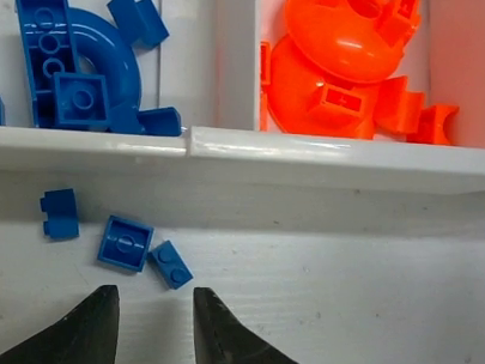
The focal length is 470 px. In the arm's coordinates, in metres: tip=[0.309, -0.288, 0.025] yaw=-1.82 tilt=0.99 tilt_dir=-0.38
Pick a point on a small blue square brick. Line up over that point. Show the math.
Small blue square brick: pixel (125, 244)
Spot straight below the gripper: (155, 296)
Error right in the picture ~ -0.012 m
Error up in the picture ~ 0.018 m
Picture right, in the arm's axes = (cos(yaw), sin(yaw)) = (cos(-1.82), sin(-1.82)) = (-0.247, -0.969)
Picture up, in the arm's axes = (-sin(yaw), cos(yaw)) = (0.969, -0.247)
Move = error right * picture right + error up * picture up = -0.012 * (-0.247, -0.969) + 0.018 * (0.969, -0.247) = (0.020, 0.007) m
Goal = tip + move = (0.309, -0.288) + (0.020, 0.007) = (0.329, -0.281) m
Length of the move = sqrt(0.020**2 + 0.007**2) = 0.021 m
Lined up before moving (within 0.02 m)? 0.021 >= 0.02, so no
